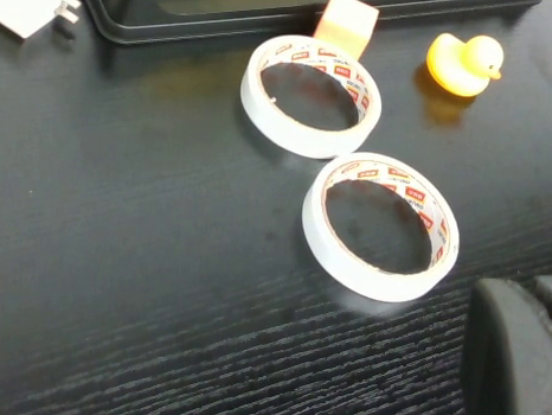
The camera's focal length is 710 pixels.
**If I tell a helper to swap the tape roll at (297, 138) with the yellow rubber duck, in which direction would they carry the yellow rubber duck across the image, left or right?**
left

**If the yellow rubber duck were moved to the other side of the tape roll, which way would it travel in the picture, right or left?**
left

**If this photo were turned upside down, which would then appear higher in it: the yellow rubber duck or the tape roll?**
the tape roll

